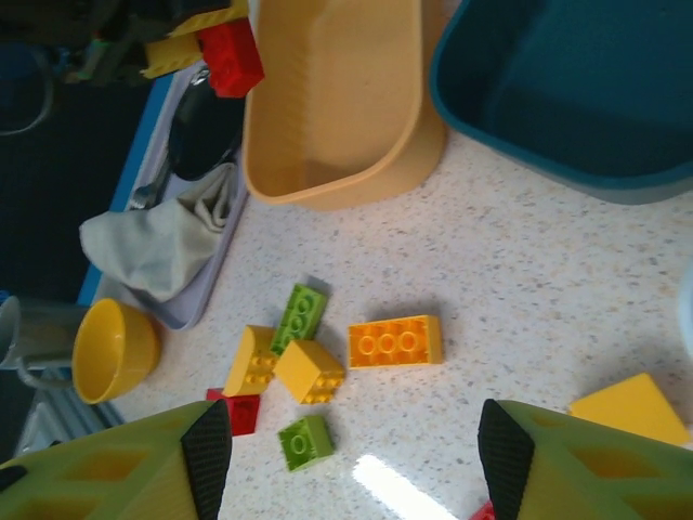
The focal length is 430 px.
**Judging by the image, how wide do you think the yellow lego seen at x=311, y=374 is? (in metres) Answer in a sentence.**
A grasp on the yellow lego seen at x=311, y=374 requires a jaw opening of about 0.05 metres.

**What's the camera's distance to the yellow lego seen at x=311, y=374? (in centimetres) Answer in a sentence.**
The yellow lego seen at x=311, y=374 sits 31 centimetres from the camera.

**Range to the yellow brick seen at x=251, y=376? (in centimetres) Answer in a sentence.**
The yellow brick seen at x=251, y=376 has a depth from the camera of 35 centimetres.

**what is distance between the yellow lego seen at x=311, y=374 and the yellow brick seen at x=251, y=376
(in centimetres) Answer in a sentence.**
The yellow lego seen at x=311, y=374 and the yellow brick seen at x=251, y=376 are 7 centimetres apart.

